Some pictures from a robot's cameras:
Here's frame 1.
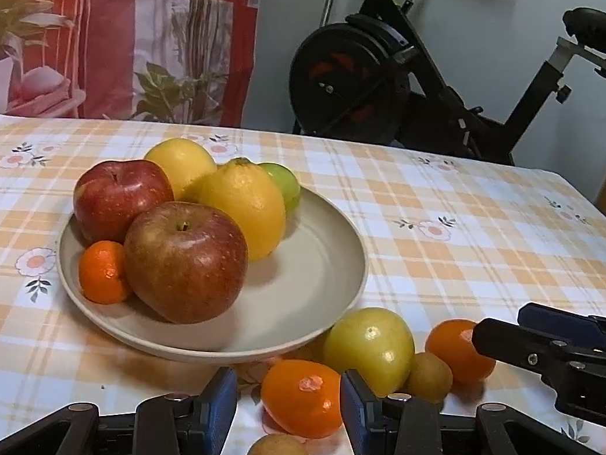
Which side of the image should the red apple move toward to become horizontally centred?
right

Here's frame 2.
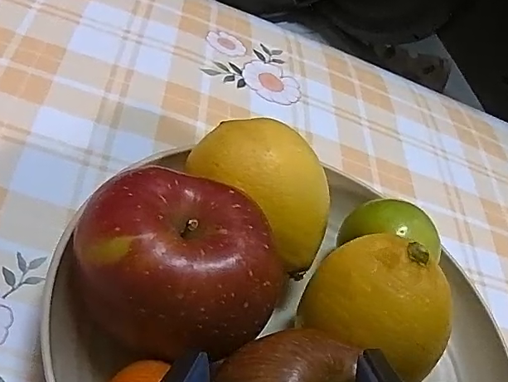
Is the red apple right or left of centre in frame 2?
left

